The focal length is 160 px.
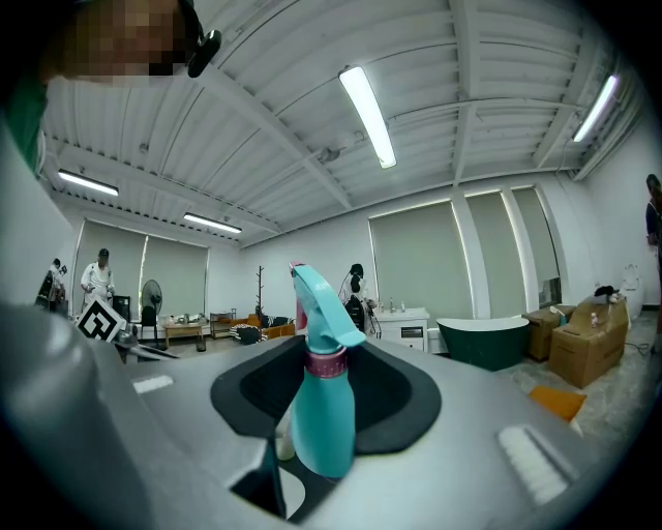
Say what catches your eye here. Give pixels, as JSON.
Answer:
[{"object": "teal spray bottle", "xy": [321, 423]}]

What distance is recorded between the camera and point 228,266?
4.247m

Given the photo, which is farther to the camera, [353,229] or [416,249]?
[353,229]

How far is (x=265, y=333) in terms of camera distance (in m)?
2.778

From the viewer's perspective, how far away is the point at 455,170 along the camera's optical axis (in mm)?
1780

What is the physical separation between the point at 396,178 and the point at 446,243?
4.422 feet

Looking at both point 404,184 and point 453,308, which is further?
point 404,184

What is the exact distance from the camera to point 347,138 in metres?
1.306

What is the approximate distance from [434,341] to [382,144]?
8.742ft

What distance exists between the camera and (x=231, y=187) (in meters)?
2.189

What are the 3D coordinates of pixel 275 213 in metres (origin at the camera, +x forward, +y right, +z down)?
(3.187, -1.081, -0.983)

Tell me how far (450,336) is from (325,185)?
2.588 meters

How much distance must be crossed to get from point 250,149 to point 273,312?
340.3 centimetres

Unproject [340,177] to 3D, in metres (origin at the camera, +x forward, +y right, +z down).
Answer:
(2.270, 0.222, -1.279)

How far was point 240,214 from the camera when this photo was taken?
2847 millimetres

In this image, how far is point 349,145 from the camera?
4.570 ft

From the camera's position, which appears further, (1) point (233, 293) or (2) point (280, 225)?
(1) point (233, 293)

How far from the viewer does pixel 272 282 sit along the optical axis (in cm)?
385.2
